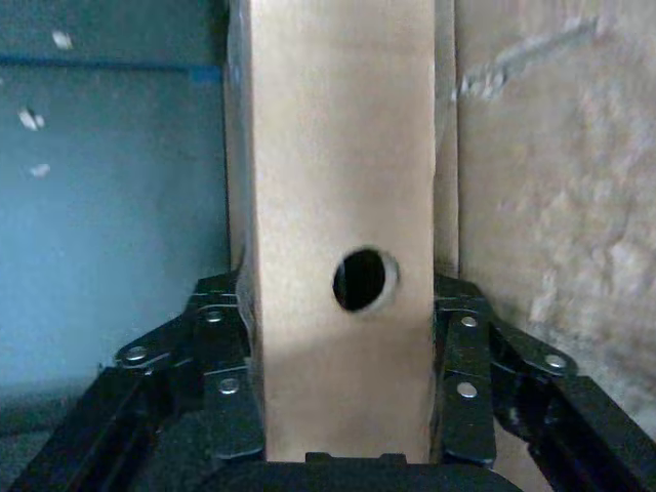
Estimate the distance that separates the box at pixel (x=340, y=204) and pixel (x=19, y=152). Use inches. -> 6.9 in.
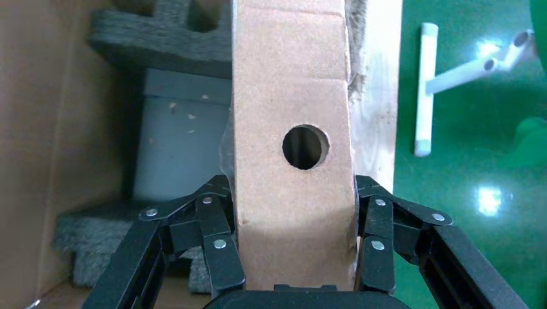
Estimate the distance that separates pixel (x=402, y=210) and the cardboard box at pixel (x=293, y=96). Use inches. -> 2.6 in.
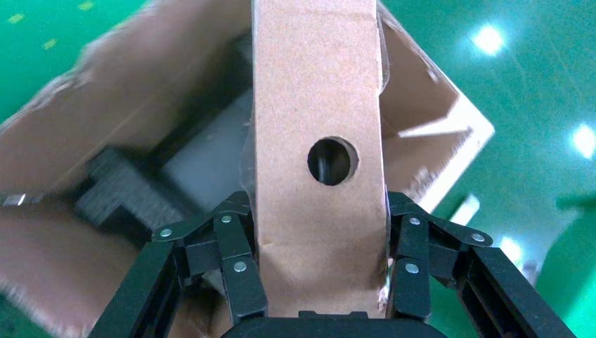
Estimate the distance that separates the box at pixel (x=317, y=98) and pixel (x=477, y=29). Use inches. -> 24.2 in.
